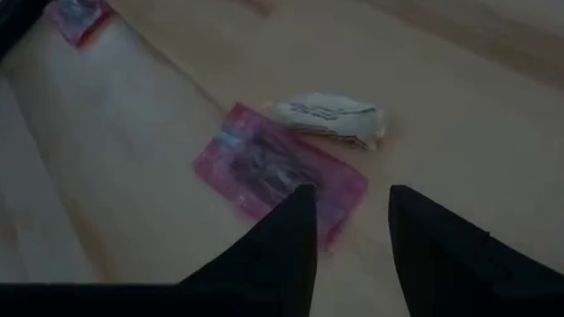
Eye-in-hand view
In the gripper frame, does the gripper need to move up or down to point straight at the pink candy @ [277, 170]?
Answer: down
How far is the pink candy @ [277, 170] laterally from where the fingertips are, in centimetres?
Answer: 3.4 centimetres left
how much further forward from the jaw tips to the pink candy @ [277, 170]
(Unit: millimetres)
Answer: about 118 millimetres
